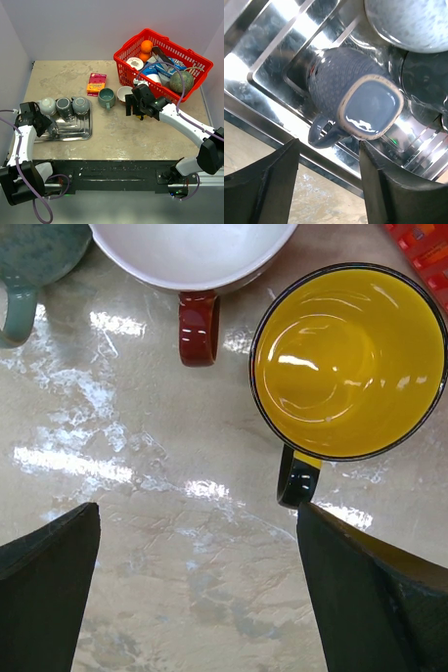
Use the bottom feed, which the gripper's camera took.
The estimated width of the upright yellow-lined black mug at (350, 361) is 88 millimetres.
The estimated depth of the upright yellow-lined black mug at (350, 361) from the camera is 244 millimetres.
